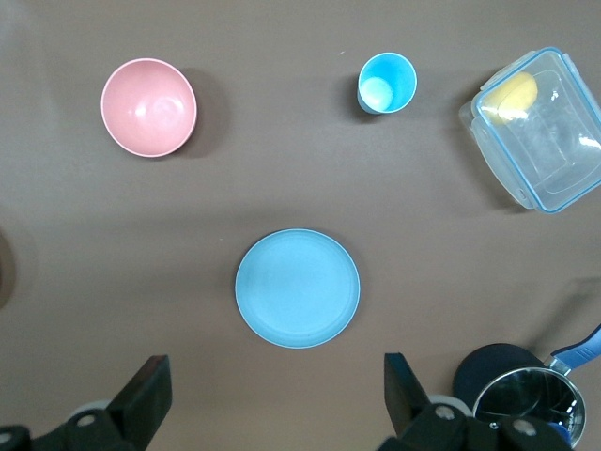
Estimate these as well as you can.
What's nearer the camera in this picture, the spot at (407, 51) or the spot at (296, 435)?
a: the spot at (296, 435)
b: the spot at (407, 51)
b
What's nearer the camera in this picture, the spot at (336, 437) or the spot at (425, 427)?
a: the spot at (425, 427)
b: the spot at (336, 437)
a
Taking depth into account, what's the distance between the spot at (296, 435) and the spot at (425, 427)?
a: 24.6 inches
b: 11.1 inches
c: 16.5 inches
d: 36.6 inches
a
